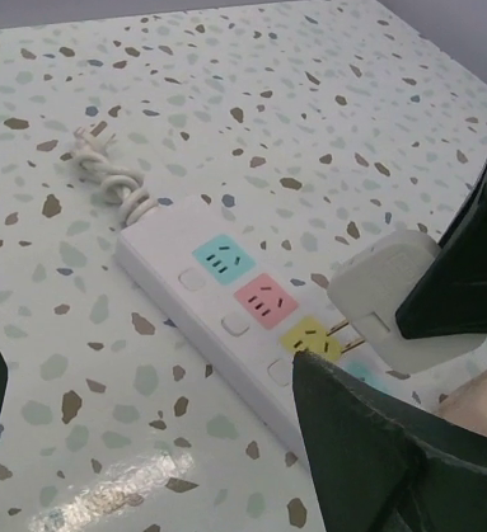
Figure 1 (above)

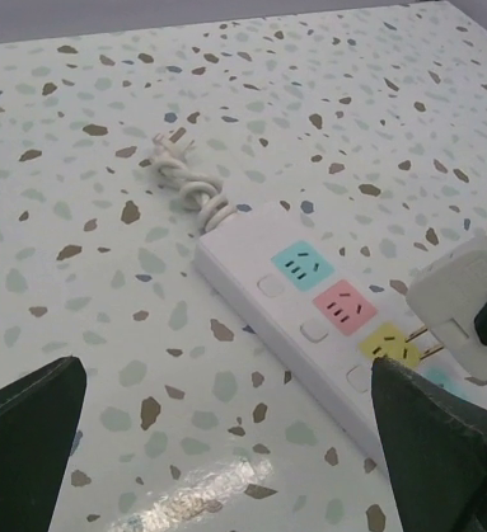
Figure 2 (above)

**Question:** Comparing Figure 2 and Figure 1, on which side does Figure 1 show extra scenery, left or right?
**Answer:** right

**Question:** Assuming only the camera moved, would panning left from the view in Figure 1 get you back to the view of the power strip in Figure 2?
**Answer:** yes

